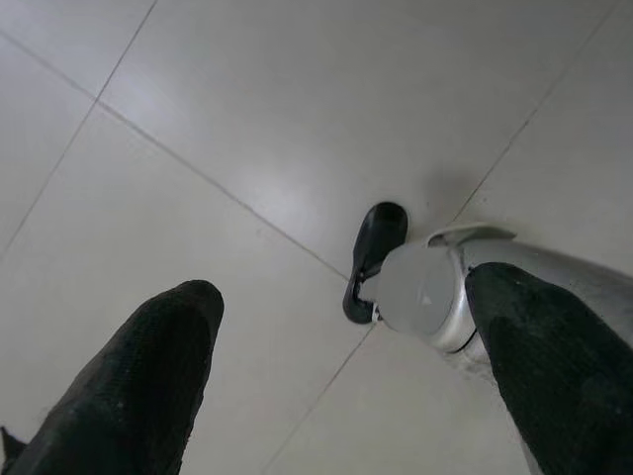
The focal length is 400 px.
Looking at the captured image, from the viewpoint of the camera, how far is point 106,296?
0.660m

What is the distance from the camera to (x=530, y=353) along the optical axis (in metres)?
0.074

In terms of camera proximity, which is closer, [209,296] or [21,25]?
[209,296]

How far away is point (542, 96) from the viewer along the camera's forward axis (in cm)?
57.2

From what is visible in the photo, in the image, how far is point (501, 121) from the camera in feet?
1.910

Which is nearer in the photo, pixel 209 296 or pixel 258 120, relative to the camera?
pixel 209 296

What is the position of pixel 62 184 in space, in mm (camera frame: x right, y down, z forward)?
(-412, -84, 644)

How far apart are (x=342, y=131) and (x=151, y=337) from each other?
1.821ft

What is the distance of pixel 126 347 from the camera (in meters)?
0.068

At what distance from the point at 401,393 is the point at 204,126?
20.61 inches

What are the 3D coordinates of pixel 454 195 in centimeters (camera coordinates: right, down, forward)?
(19.9, -6.1, 59.1)

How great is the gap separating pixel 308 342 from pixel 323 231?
180 mm

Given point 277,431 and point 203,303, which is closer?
point 203,303

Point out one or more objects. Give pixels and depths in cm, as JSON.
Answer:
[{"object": "tiled floor", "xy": [247, 128], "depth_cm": 60.4}]

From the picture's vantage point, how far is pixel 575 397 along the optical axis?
64mm

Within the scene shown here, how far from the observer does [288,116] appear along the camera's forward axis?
1.958 ft

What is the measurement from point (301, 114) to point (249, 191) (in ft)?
0.456

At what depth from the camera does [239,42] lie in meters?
0.599
